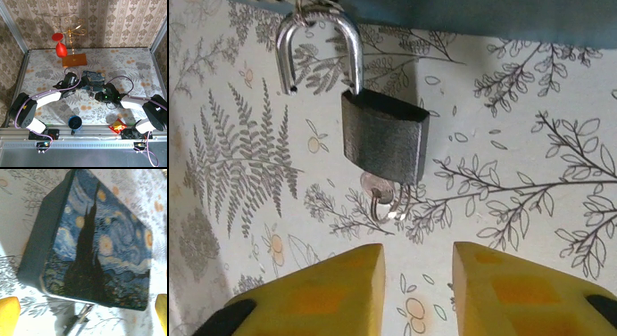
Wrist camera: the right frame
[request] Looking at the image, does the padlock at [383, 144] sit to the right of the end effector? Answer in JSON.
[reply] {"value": false}
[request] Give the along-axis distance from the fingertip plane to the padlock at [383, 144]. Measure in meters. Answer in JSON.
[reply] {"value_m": 0.036}
